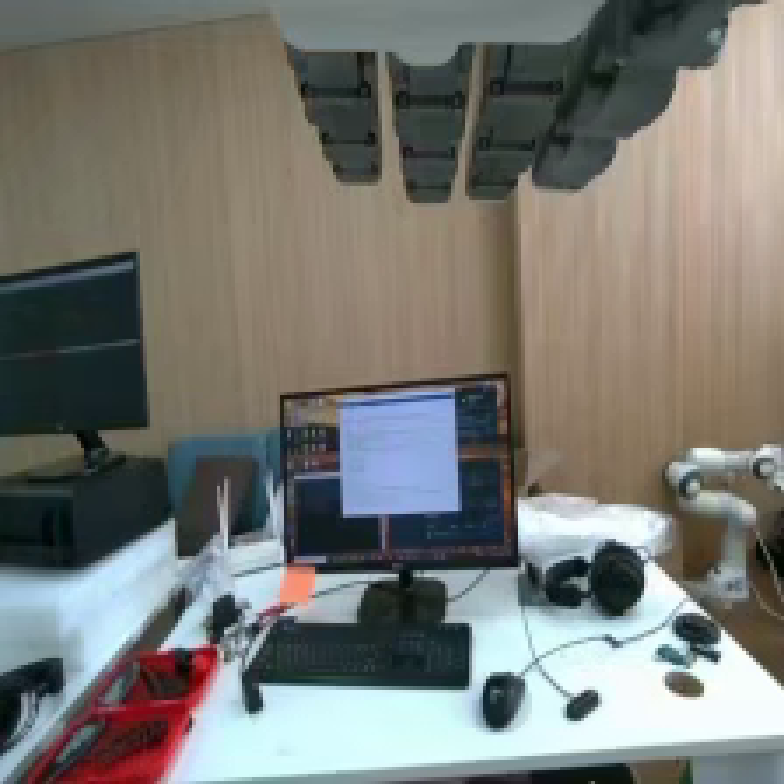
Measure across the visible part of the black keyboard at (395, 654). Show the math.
Actual size ≈ 42.4 cm
Opposite edges: (261, 652), (470, 656)
Size in pixels = √((470 − 261)² + (656 − 652)²) = 209 px
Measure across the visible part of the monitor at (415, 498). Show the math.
Actual size ≈ 52.0 cm
Opposite edges: (286, 505), (514, 494)
Size in pixels = √((514 − 286)² + (505 − 494)²) = 228 px
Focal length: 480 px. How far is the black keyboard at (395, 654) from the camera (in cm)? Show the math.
Depth = focal length × actual size ÷ size in pixels = 480 × 42.4 ÷ 209 = 97.4 cm
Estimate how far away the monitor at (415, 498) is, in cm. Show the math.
Depth = focal length × actual size ÷ size in pixels = 480 × 52.0 ÷ 228 = 109.5 cm
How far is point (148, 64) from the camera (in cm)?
254.2
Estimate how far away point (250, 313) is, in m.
2.618
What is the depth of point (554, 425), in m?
2.469
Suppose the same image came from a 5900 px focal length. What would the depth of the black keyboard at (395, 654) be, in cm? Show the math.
Depth = focal length × actual size ÷ size in pixels = 5900 × 42.4 ÷ 209 = 1196.9 cm
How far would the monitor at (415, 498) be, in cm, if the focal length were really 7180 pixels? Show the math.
Depth = focal length × actual size ÷ size in pixels = 7180 × 52.0 ÷ 228 = 1637.5 cm
